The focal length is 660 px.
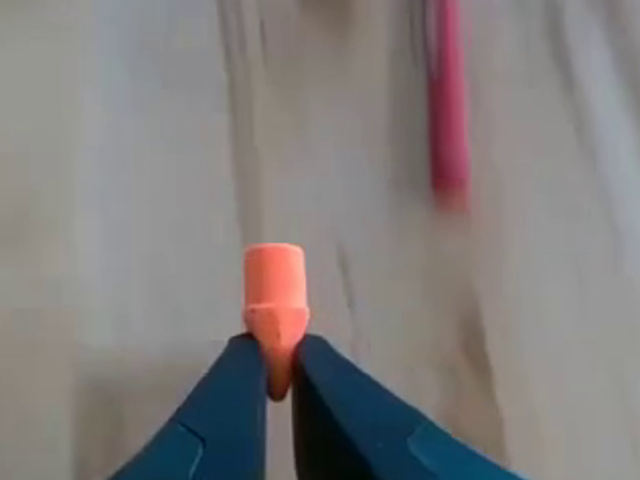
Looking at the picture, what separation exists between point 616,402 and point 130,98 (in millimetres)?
127

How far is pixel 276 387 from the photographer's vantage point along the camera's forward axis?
0.304 ft

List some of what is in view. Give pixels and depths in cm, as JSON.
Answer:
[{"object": "orange crayon", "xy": [272, 300], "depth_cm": 10.6}]

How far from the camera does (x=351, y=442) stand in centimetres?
7.0

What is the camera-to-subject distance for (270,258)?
11.0 cm

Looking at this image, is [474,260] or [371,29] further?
[371,29]

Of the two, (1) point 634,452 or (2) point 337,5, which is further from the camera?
(2) point 337,5

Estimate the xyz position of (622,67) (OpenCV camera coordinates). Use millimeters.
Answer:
(71, -41, 169)

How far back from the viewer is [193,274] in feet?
0.47

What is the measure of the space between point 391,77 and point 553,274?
0.196 ft

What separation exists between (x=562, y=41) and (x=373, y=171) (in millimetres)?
59

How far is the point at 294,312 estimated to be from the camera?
105 mm

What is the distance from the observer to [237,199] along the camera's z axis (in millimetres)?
152

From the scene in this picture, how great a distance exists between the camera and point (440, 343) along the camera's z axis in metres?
0.14

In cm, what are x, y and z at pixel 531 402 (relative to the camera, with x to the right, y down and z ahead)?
(4.1, 3.2, 13.7)

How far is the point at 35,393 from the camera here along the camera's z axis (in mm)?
133

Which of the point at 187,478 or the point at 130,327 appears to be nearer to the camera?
the point at 187,478

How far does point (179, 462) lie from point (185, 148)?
0.10 meters
